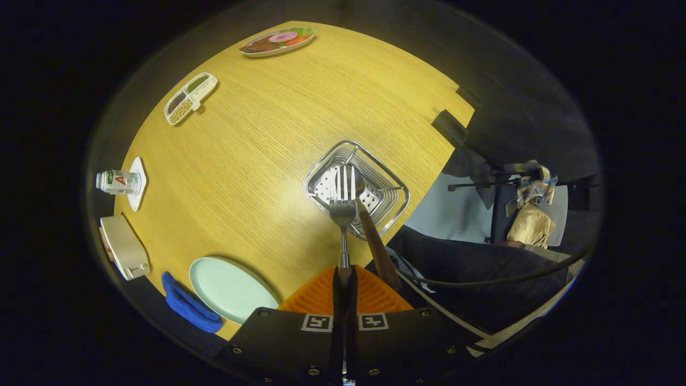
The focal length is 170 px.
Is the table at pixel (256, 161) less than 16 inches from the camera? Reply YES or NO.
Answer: YES.
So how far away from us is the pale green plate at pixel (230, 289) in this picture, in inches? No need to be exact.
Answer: The depth is 9 inches.
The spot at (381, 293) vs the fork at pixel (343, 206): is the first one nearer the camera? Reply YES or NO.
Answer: YES.
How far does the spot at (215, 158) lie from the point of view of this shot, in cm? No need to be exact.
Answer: I'd say 24 centimetres.
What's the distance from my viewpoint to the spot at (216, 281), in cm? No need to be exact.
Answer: It's 21 centimetres away.
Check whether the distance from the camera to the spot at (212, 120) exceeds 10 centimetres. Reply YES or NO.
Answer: YES.
